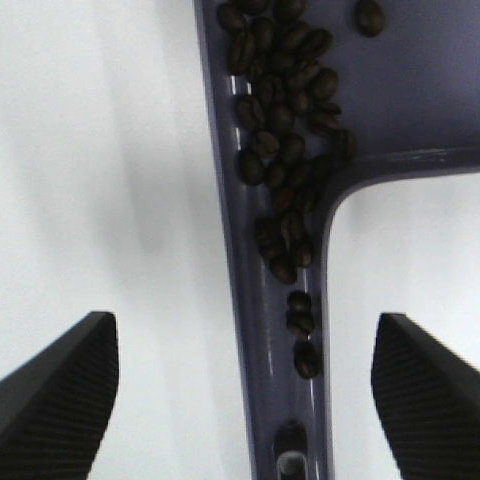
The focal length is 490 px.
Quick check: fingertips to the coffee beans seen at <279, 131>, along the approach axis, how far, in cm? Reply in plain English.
In the pointing direction, the distance still to close between the jaws and the coffee beans seen at <279, 131> is 5 cm.
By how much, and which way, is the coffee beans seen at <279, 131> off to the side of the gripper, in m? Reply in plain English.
The left/right displacement of the coffee beans seen at <279, 131> relative to the tool tip is 0.01 m right.
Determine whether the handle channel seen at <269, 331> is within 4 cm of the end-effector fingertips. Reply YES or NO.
NO
